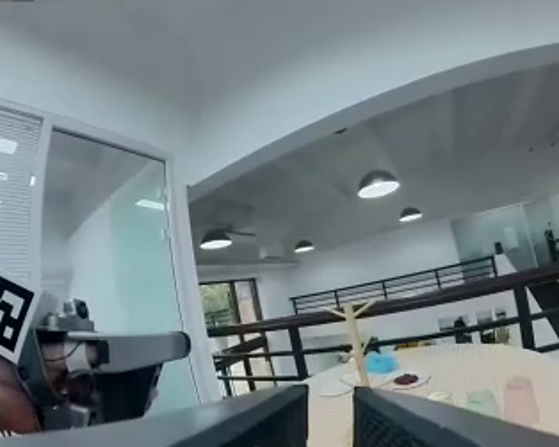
Estimate the distance between the camera and point <225, 205>. I need it in feet. Just the number. -> 19.4
From point <225, 205>, how far is point <376, 195> in feet? Just the number. -> 11.7
Along the viewing direction, how far away is point <542, 187> in feet? Just the number. -> 14.8
What distance separates point <376, 195> from the camera in feet? Just the number. -> 10.9
From where the camera stands, is point <202, 262> or point <437, 73> closer? -> point <437, 73>
Is point <374, 193> less than 20 ft away from where the picture was taken? Yes or no? -> yes
